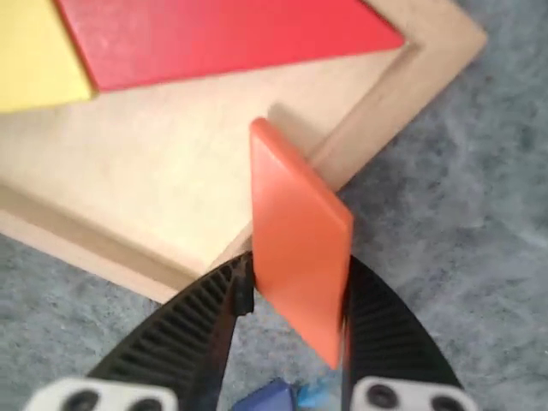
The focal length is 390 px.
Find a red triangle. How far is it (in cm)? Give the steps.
Position in the image: (132, 42)
Endpoints: (77, 45), (401, 45)
Size in pixels = 401 - 77 = 324 px
Physical size: about 7.0 cm
Distance = focal length * physical size / size in pixels = 390 * 7.0 / 324 = 8.4 cm
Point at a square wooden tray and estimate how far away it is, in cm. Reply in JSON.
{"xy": [124, 184], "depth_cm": 11.4}
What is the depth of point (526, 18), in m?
0.084
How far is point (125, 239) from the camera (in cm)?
12.8
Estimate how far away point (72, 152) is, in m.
0.109
